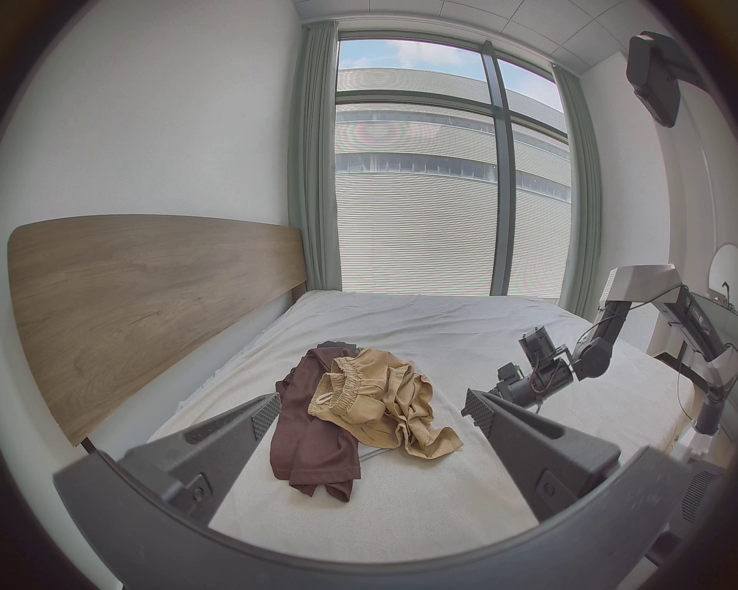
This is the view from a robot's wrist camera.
The scene depth at the point at (340,188) is one thousand four hundred nine millimetres.
The camera sees the point at (285,326) at a depth of eight hundred fifty-two millimetres.
The point at (268,189) and the point at (265,390) differ in depth, and the closer of them is the point at (265,390).
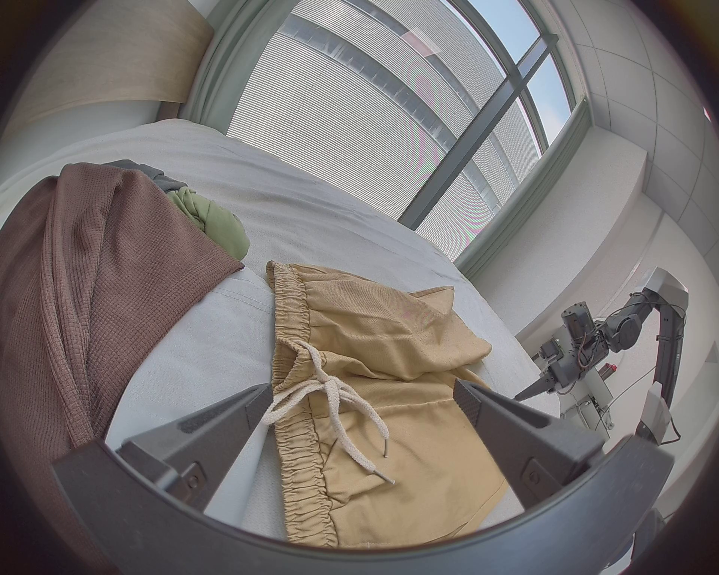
The scene depth at the point at (408,175) is one thousand two hundred forty-five millimetres.
The camera sees the point at (270,221) at a depth of three hundred nineteen millimetres.
The point at (503,184) and the point at (363,395) differ in depth, and the closer of them is the point at (363,395).
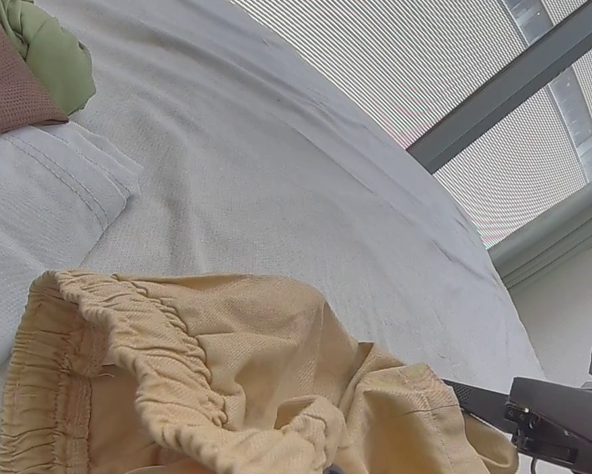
The scene depth at the point at (510,332) is eight hundred forty millimetres.
The camera sees the point at (1,253) at a depth of one hundred twenty-nine millimetres.
The point at (159,161) and the point at (348,52) differ in depth, and the closer of them is the point at (159,161).
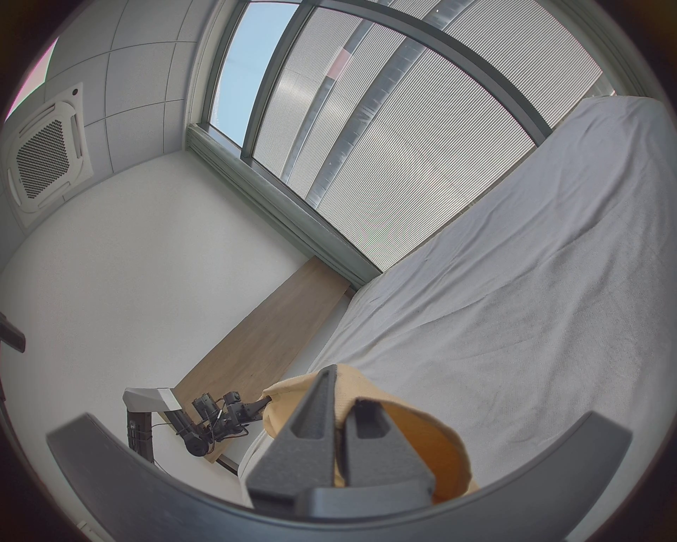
The scene depth at the point at (309,200) is one thousand four hundred thirteen millimetres.
The camera sees the point at (394,209) at a depth of one thousand one hundred twenty-two millimetres.
The point at (201,208) and the point at (433,162) differ in depth, and the closer of them is the point at (433,162).
